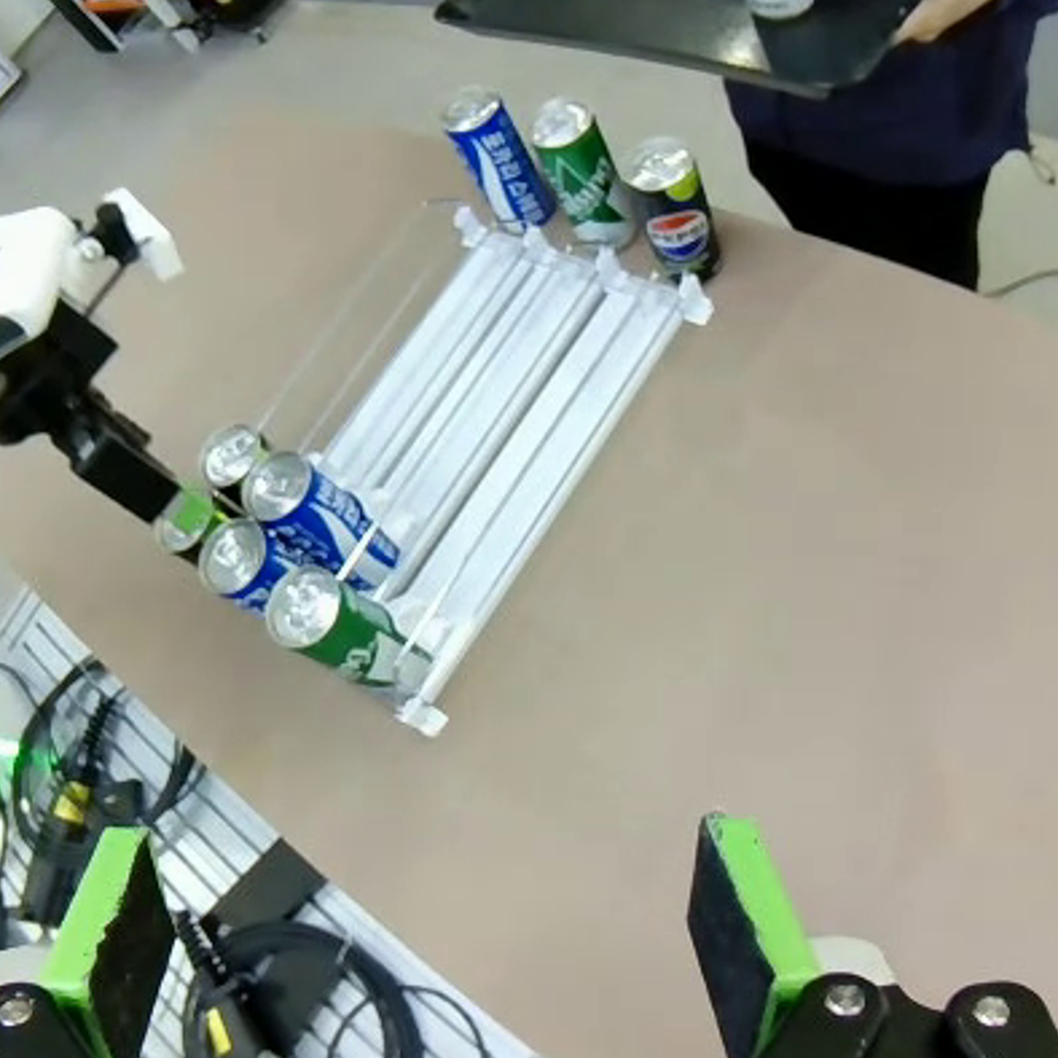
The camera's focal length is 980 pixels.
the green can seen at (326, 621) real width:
0.05m.
